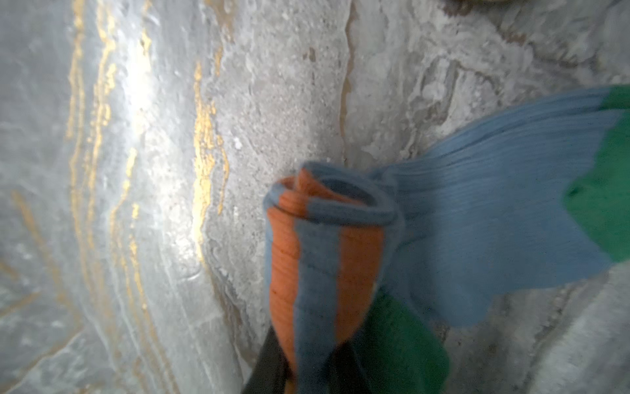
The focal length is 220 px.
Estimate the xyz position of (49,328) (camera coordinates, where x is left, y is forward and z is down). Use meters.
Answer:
(0.095, 0.082, 0.048)

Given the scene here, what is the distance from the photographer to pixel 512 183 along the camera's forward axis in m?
0.11

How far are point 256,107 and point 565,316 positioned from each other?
0.740ft

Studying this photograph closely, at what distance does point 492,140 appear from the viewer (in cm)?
10.3

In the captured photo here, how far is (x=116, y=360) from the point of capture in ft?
0.29

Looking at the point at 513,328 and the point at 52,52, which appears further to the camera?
the point at 513,328

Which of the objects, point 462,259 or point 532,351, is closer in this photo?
point 462,259

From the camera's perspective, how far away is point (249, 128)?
3.26 inches

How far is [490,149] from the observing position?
104 millimetres

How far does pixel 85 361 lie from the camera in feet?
0.29

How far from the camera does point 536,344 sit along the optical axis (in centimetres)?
14.4

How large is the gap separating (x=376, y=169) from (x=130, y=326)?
4.62 inches

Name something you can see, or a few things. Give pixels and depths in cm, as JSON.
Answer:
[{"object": "blue sock", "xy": [477, 239], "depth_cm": 11.2}]

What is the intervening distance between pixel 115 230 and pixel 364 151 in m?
0.10

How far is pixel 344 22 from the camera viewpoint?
0.08 meters

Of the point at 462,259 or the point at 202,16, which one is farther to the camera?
the point at 462,259

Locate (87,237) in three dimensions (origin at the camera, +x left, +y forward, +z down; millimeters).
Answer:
(77, 79, 15)
